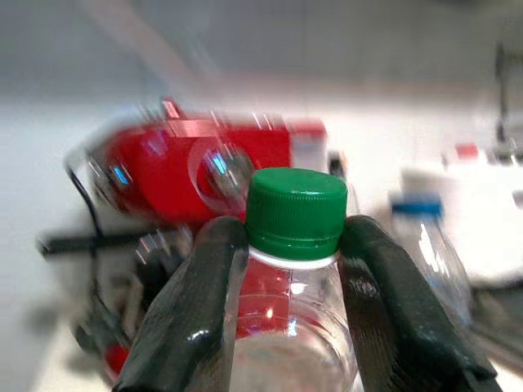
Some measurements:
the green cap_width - 0.026 meters
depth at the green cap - 0.084 meters
